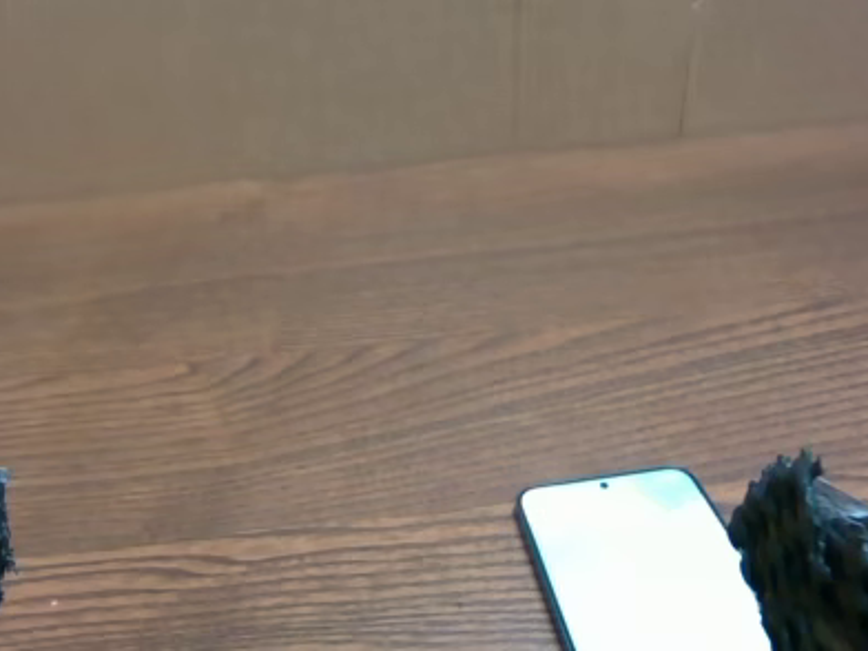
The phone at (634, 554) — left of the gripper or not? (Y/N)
N
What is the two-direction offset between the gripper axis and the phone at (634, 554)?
right by 10.6 cm / down by 14.8 cm
